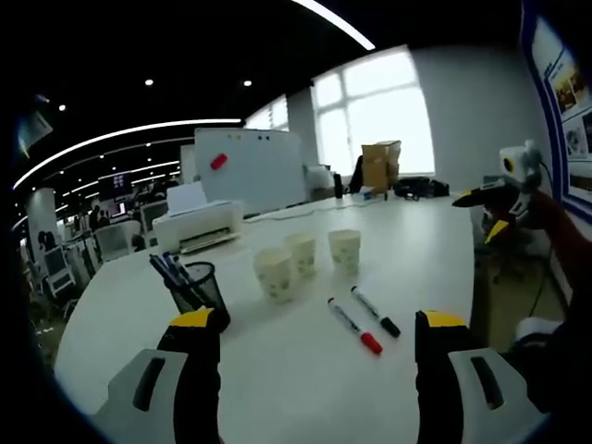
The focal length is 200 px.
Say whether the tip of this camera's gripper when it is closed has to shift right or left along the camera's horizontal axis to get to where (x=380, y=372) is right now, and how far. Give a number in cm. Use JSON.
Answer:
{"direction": "right", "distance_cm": 7.9}

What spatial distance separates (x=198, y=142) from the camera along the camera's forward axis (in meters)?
0.958

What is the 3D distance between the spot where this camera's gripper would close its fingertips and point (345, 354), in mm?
140

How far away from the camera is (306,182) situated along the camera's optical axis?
5.438 ft

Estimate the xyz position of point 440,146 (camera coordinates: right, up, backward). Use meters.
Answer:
(1.447, 0.862, -1.728)

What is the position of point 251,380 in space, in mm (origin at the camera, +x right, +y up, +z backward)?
(-71, -183, -163)

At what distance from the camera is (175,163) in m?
4.536

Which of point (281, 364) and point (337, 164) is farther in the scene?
point (337, 164)

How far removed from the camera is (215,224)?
0.797m

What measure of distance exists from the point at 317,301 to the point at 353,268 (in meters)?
0.117

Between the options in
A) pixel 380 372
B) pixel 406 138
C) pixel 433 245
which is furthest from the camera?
pixel 406 138

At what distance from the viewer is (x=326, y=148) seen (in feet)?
9.783

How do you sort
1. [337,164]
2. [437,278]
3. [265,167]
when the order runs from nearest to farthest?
[437,278], [265,167], [337,164]

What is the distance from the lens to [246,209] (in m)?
1.258

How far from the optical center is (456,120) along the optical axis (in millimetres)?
1478

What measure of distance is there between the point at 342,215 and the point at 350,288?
0.654 m

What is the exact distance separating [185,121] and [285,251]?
4.391m

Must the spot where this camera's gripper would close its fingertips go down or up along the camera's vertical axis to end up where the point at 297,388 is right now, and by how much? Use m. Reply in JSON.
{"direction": "down", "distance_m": 0.129}

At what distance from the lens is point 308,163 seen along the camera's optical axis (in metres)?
3.286

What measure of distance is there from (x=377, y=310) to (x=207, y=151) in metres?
1.197

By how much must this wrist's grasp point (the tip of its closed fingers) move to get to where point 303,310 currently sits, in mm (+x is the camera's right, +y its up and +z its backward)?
(-12, -94, -177)

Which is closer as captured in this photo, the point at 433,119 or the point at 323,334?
the point at 323,334

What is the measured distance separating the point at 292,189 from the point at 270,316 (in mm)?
1337

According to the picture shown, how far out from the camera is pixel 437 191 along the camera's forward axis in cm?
125.6

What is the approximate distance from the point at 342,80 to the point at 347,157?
125.8 cm

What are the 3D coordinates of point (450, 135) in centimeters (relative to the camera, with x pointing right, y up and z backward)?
(153.2, 96.8, -159.2)
